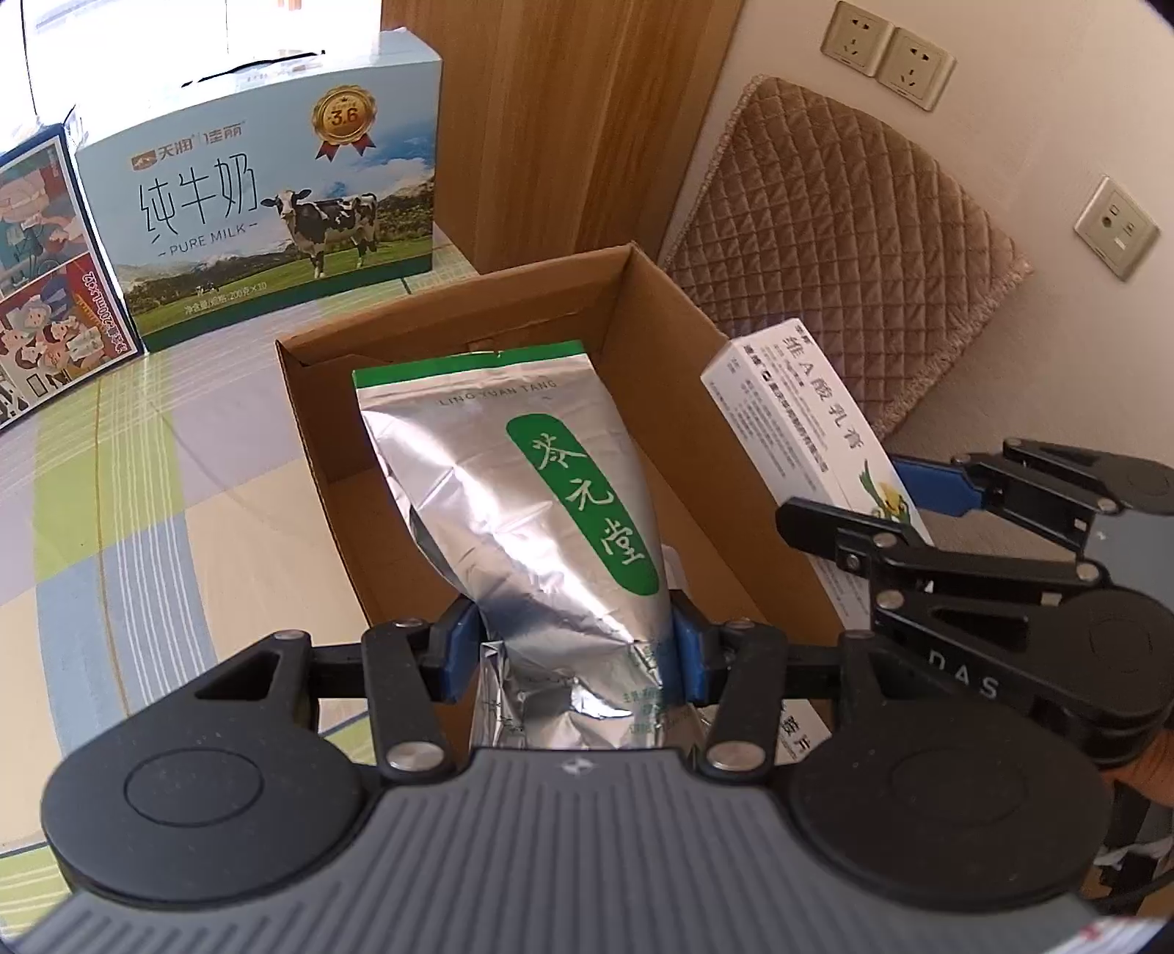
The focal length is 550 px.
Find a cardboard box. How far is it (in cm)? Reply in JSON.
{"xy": [266, 187], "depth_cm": 31.3}
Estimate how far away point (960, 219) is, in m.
0.44
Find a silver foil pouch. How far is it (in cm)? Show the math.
Pixel: (507, 455)
Endpoints: (449, 580), (653, 511)
Span in the image = √((653 - 449)² + (580 - 511)²) = 215 px
Actual span ≈ 5.5 cm
Depth = focal length · actual span / span in the image = 550 · 5.5 / 215 = 14.1 cm
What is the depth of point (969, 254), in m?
0.44
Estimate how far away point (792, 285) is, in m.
0.65
